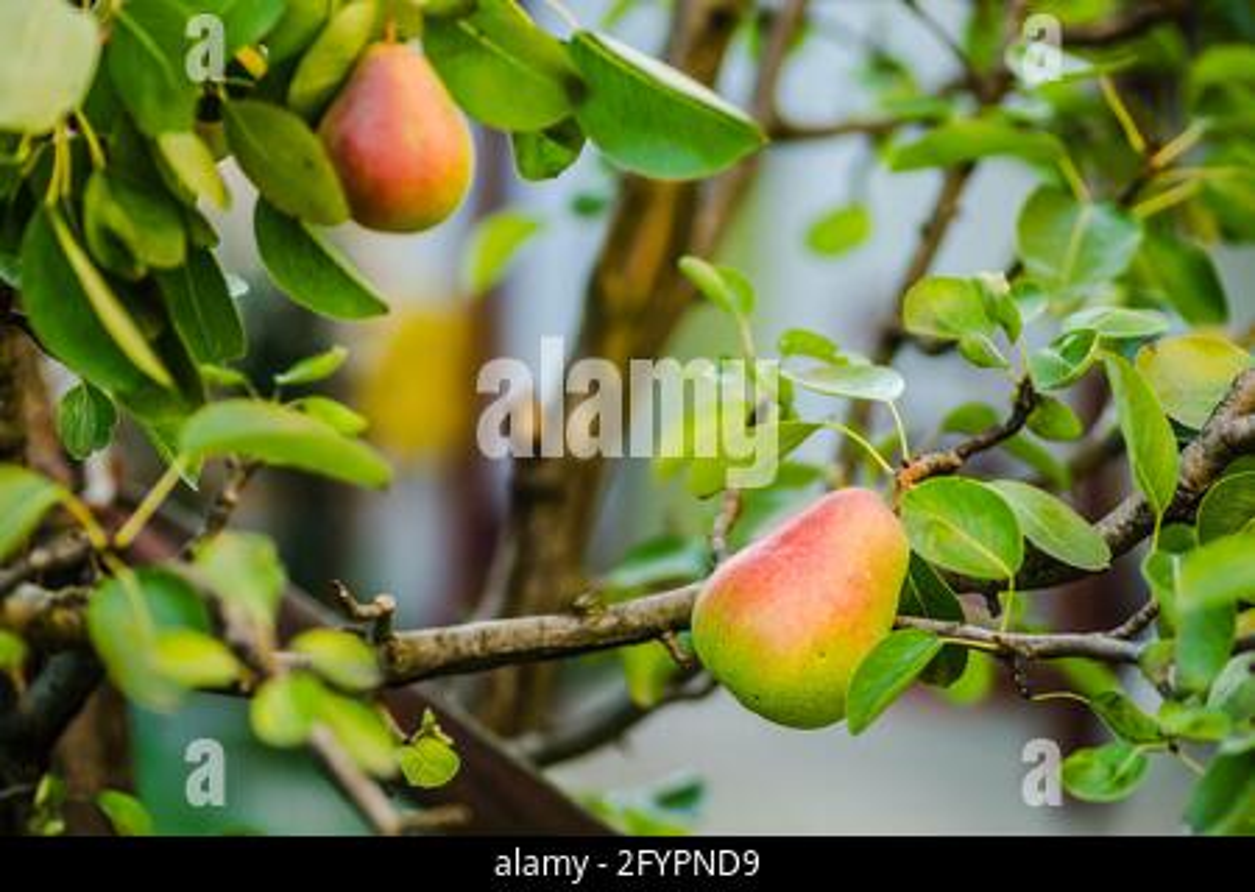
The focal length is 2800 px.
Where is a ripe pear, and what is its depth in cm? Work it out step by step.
Location: (804, 609)
Edges: (737, 698), (882, 500)
Apparent size = √((882 - 737)² + (698 - 500)²) = 245 px
Physical size ≈ 8.5 cm
Depth = focal length · physical size / apparent size = 2800 · 8.5 / 245 = 97.1 cm
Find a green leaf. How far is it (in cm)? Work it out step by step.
Location: (283, 441)
Edges: (191, 419), (389, 469)
Apparent size = √((389 - 191)² + (469 - 419)²) = 204 px
Physical size ≈ 6.1 cm
Depth = focal length · physical size / apparent size = 2800 · 6.1 / 204 = 83.7 cm
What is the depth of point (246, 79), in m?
0.986
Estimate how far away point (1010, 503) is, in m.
0.995
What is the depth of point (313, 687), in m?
0.862
